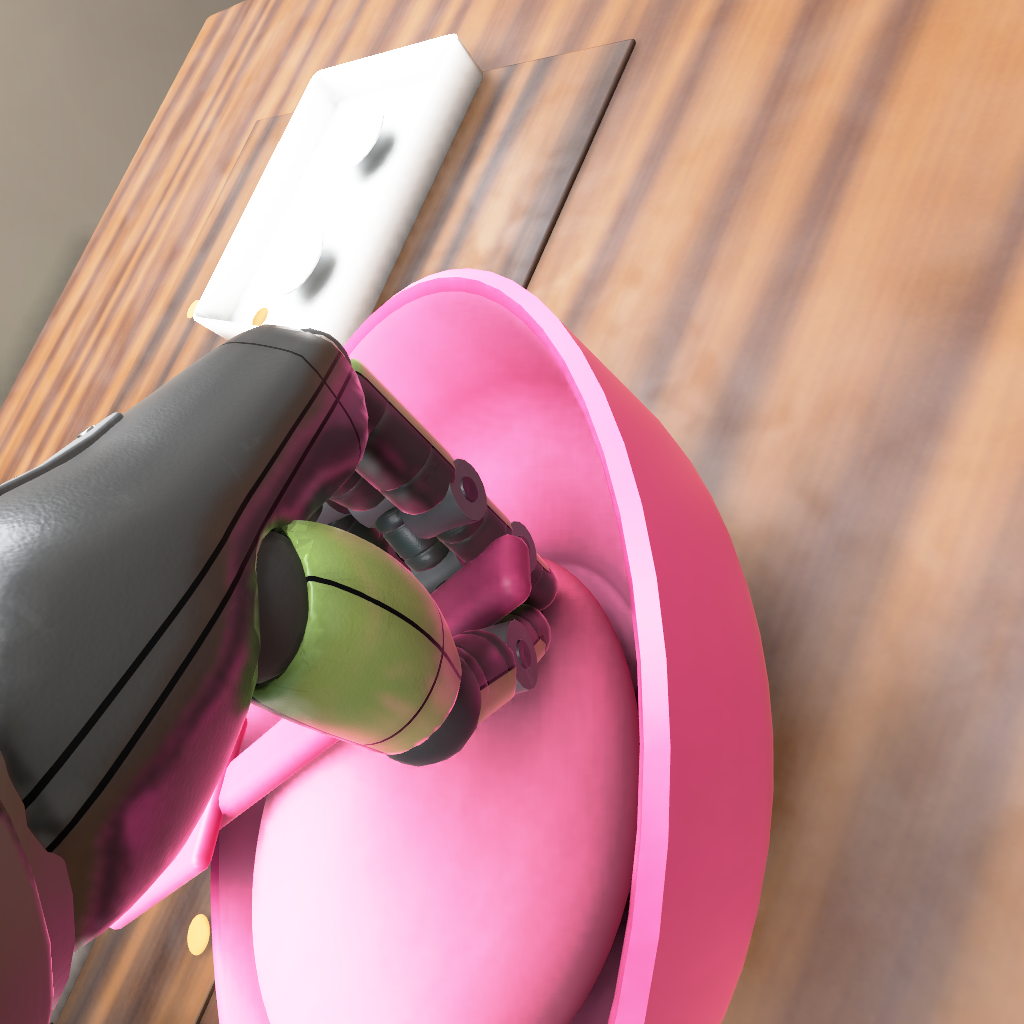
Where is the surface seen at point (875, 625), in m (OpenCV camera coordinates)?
(0.109, 0.034, 0.209)

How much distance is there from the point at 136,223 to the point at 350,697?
74.2cm

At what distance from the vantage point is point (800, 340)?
25.3 centimetres

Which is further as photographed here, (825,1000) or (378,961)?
(825,1000)

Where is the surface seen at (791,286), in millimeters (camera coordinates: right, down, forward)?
(105, -85, 262)

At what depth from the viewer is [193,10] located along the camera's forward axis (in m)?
1.392

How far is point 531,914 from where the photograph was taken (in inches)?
6.05

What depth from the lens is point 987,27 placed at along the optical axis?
253mm

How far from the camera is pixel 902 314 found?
0.236 m

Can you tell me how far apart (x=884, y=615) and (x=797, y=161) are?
0.185 metres

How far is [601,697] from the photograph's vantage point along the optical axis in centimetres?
17.6

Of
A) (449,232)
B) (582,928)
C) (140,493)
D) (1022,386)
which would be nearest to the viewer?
(140,493)

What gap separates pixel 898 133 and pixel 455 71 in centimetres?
25.7

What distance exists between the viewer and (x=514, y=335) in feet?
0.585

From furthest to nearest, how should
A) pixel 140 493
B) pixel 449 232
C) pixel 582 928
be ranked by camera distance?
pixel 449 232 > pixel 582 928 > pixel 140 493

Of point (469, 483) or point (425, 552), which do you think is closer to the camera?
point (469, 483)

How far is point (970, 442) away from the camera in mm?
211

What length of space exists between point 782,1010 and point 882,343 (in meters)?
0.205

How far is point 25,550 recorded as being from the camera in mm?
71

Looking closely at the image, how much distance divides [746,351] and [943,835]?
16.8 centimetres

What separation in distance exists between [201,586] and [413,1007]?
0.417ft

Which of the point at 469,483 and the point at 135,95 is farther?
the point at 135,95

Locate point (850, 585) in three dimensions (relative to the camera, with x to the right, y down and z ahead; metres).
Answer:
(0.105, 0.023, 0.216)
